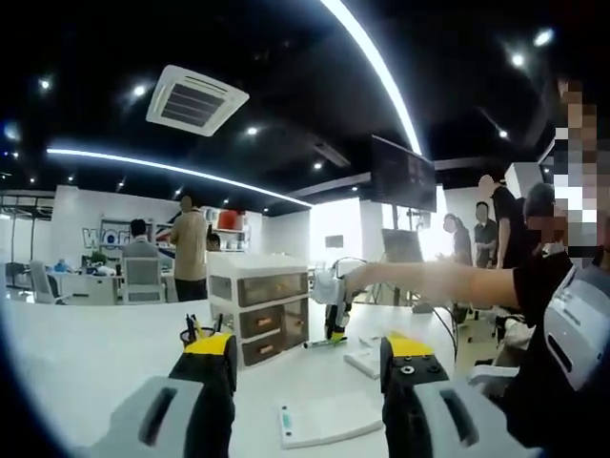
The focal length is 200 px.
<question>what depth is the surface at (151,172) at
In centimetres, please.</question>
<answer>Close to 317.9 cm.</answer>
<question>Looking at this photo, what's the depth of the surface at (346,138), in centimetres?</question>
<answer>The depth is 305.4 cm.</answer>
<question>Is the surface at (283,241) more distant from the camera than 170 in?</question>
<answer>yes</answer>
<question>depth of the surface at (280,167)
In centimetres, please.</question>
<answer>Somewhere near 407.2 cm.</answer>
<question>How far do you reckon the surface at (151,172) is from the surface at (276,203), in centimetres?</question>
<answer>Close to 371.7 cm.</answer>
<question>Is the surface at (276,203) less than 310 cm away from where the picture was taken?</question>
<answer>no</answer>
